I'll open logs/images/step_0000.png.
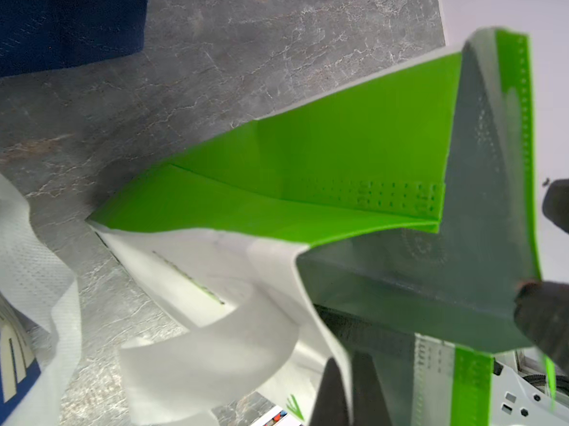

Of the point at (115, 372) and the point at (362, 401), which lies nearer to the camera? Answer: The point at (362, 401).
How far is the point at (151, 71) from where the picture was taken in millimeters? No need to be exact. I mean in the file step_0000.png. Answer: It's roughly 308 mm from the lens.
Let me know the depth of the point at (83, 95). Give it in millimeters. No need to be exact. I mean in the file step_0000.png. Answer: The depth is 289 mm.
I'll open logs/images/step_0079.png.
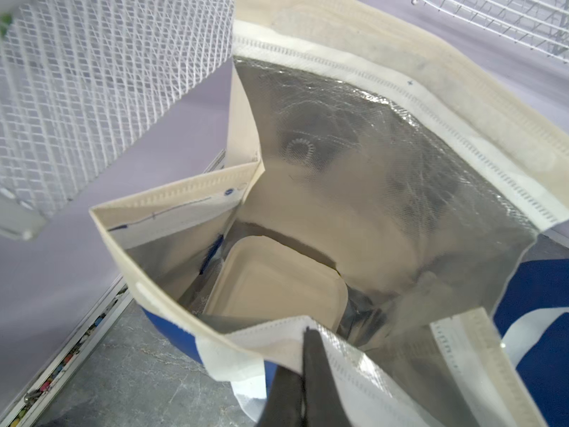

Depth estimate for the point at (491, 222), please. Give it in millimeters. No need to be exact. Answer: The point at (491, 222) sits about 126 mm away.
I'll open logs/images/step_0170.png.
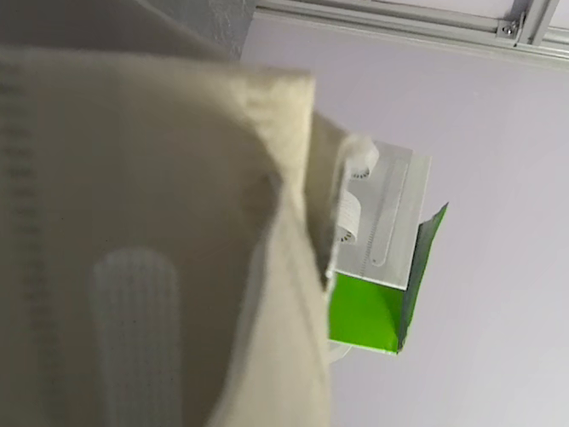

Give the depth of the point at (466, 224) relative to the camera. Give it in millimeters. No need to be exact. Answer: 748 mm, roughly.
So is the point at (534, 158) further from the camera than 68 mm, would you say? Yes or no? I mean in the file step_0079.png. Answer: Yes
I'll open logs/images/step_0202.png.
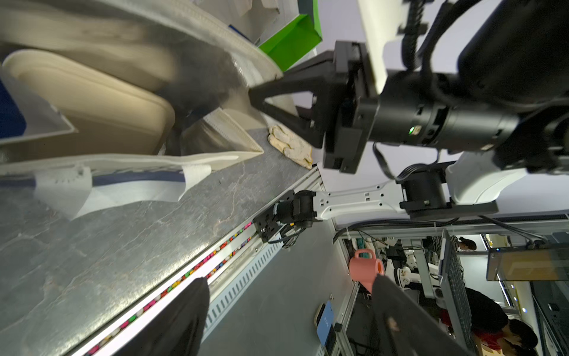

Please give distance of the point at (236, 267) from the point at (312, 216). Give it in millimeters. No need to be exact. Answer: Roughly 205 mm.
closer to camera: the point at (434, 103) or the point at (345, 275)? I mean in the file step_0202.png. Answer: The point at (434, 103) is the nearer one.
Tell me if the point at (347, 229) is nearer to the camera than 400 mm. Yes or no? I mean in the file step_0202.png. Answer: No
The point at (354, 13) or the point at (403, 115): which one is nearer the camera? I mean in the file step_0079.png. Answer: Closer: the point at (354, 13)
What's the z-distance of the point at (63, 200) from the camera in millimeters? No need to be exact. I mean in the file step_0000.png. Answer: It's roughly 288 mm from the lens.
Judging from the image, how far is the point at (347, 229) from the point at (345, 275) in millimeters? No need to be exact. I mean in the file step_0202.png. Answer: About 211 mm, straight-line.
